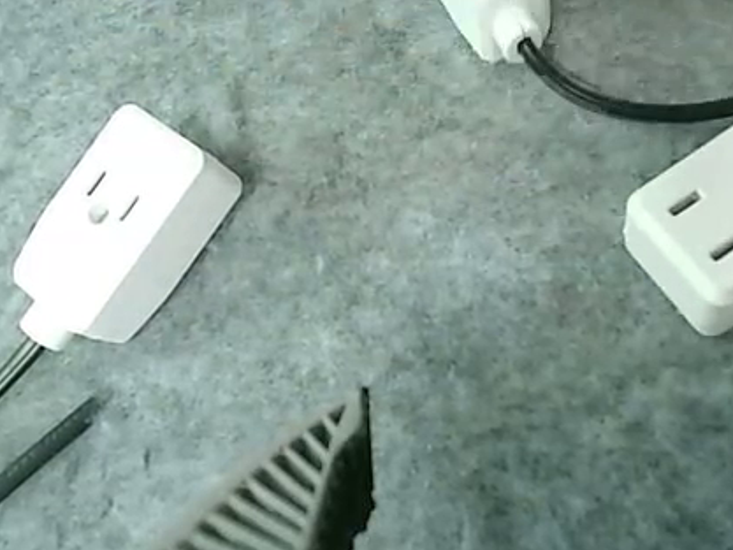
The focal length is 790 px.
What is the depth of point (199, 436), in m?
0.16
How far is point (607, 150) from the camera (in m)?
0.16
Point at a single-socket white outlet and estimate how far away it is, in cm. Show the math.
Pixel: (129, 224)
Endpoints: (42, 344), (187, 141)
Span in the image = sqrt((187 - 42)**2 + (344 - 141)**2) = 249 px
Physical span ~ 5.1 cm
Depth = focal length * physical span / span in the image = 790 * 5.1 / 249 = 16.2 cm
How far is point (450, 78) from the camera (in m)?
0.17
